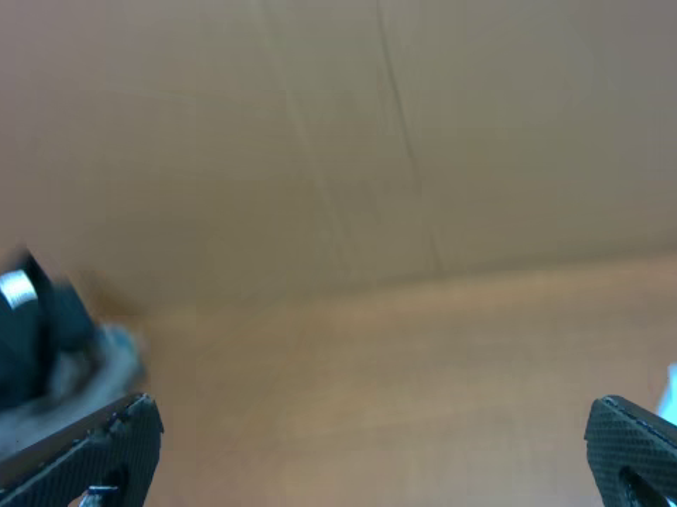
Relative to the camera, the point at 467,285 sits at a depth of 26.5 in.
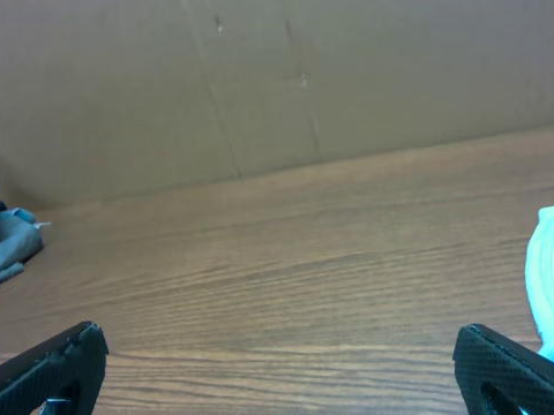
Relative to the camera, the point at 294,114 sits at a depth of 23.7 in.
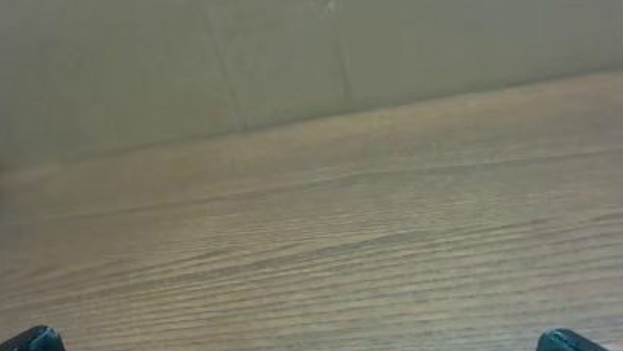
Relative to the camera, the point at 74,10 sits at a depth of 24.0 in.
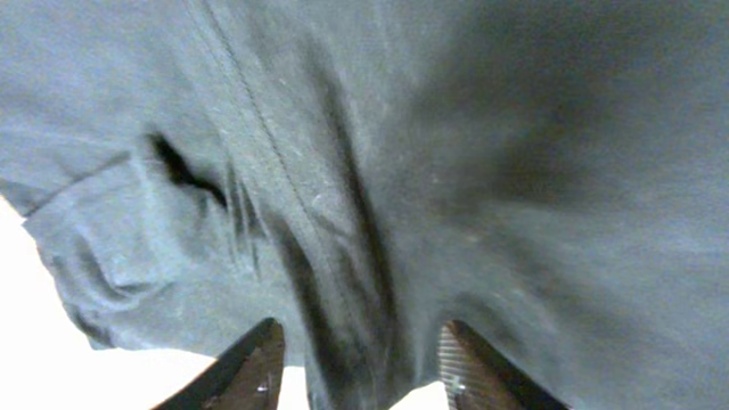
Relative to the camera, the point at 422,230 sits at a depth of 5.8 in.
